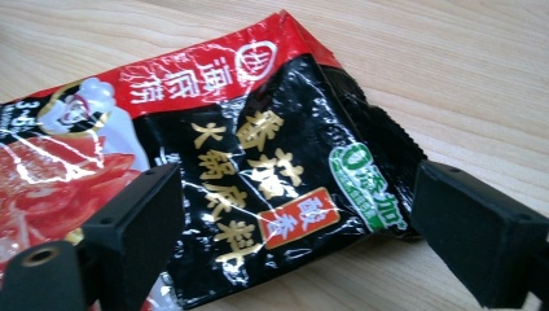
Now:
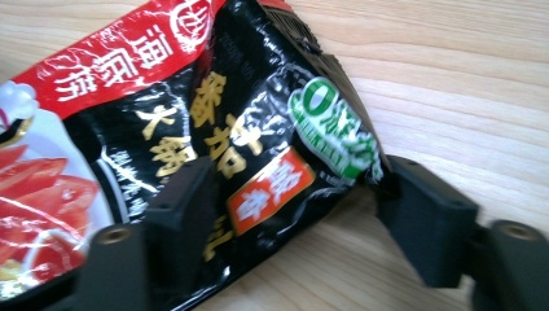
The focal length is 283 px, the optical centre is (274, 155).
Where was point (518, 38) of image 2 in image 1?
[448, 95]
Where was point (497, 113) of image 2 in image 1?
[431, 145]
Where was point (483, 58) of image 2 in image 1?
[425, 106]
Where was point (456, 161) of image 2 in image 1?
hidden
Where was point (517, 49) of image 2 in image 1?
[447, 103]
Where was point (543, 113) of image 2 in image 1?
[459, 147]
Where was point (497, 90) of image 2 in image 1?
[432, 129]
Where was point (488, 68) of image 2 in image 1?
[428, 113]
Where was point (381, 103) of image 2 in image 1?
hidden
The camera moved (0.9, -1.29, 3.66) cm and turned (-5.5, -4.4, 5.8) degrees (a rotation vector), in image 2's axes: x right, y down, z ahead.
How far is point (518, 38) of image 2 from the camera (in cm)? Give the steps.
In image 1: (448, 95)
Lens distortion: small
With the camera's turn undone = (448, 95) rotated by (5.5, 4.4, -5.8) degrees = (476, 42)
Shift in x = 476 - 518 = -42 px
Pixels from centre = 476 - 274 = 202 px
Depth = (focal length × move right - pixels from centre × move ahead) / shift = (283 × 0.9 - 202 × 3.66) / (-42) = (254.7 - 739.32) / (-42) = -484.62 / (-42) = 11.5 cm
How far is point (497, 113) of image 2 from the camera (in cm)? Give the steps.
In image 1: (431, 145)
Lens distortion: small
With the camera's turn undone = (431, 145) rotated by (5.5, 4.4, -5.8) degrees = (459, 99)
Shift in x = 459 - 497 = -38 px
Pixels from centre = 459 - 274 = 185 px
Depth = (focal length × move right - pixels from centre × move ahead) / shift = (283 × 0.9 - 185 × 3.66) / (-38) = (254.7 - 677.1) / (-38) = -422.4 / (-38) = 11.1 cm
